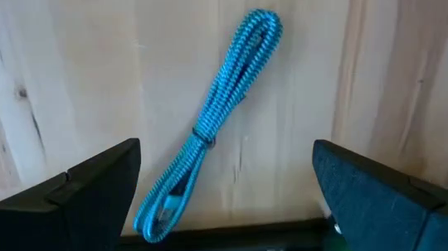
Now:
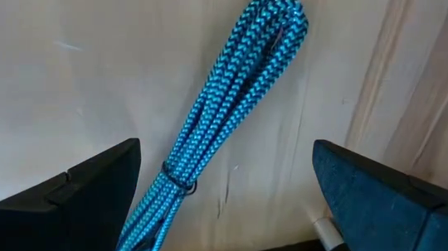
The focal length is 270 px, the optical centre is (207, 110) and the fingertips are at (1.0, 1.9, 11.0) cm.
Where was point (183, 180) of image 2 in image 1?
[206, 136]
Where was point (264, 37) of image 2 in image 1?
[252, 40]
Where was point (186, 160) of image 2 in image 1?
[207, 120]
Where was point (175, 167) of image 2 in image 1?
[200, 126]
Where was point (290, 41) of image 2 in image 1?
[270, 38]
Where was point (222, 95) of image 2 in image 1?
[228, 78]
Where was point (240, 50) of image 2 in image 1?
[237, 49]
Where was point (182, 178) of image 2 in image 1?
[204, 134]
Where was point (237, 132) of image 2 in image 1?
[244, 109]
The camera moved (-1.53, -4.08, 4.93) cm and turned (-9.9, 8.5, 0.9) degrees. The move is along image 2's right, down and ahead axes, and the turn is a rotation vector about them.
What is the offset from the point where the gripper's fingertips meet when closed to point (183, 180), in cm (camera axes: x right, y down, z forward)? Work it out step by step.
In image 1: (206, 136)
Lens distortion: small
Corrected for the turn = (206, 136) rotated by (9.9, -8.5, -0.9) degrees = (166, 90)
Shift in y = 90 - 180 = -90 px
Pixels from centre = 90 - 110 = -20 px
Depth = (focal length · move down - pixels from centre · move ahead) / shift = (270 · (-4.08) - (-20) · 4.93) / (-90) = (-1101.6 - (-98.6)) / (-90) = -1003 / (-90) = 11.1 cm
Right of the camera = (x - centre x) · depth / focal length = (183 - 207) · 11.1 / 270 = -1.0 cm
Down from the camera = (y - centre y) · depth / focal length = (180 - 110) · 11.1 / 270 = 2.9 cm
Offset = (right, down, depth) - fingertips = (-1.0, 2.9, 11.1) - (1.0, 1.9, 11.0) = (-2.0, 1.0, 0.1) cm
If I closed now, would that point be between the fingertips? yes
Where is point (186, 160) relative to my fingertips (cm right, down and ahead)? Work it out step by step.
In image 1: (207, 120)
Lens distortion: small
Corrected for the turn = (207, 120) rotated by (9.9, -8.5, -0.9) degrees = (166, 73)
Shift in y = 73 - 160 = -87 px
Pixels from centre = 73 - 110 = -37 px
Depth = (focal length · move down - pixels from centre · move ahead) / shift = (270 · (-4.08) - (-37) · 4.93) / (-87) = (-1101.6 - (-182.41)) / (-87) = -919.19 / (-87) = 10.6 cm
Right of the camera = (x - centre x) · depth / focal length = (186 - 207) · 10.6 / 270 = -0.8 cm
Down from the camera = (y - centre y) · depth / focal length = (160 - 110) · 10.6 / 270 = 2.0 cm
Offset = (right, down, depth) - fingertips = (-0.8, 2.0, 10.6) - (1.0, 1.9, 11.0) = (-1.8, 0.1, -0.4) cm
If I closed now, would that point be between the fingertips? yes
